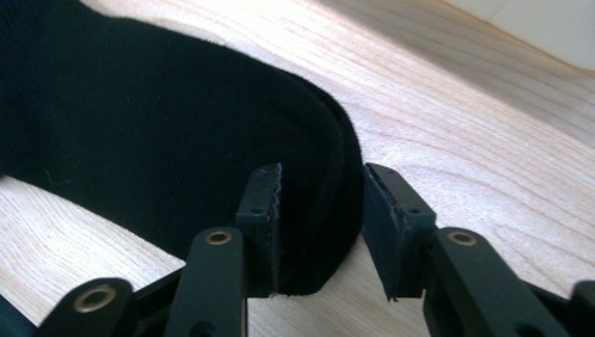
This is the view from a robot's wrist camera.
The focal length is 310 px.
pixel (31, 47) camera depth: 13.0 centimetres
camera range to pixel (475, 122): 11.5 centimetres
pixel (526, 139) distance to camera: 11.2 centimetres
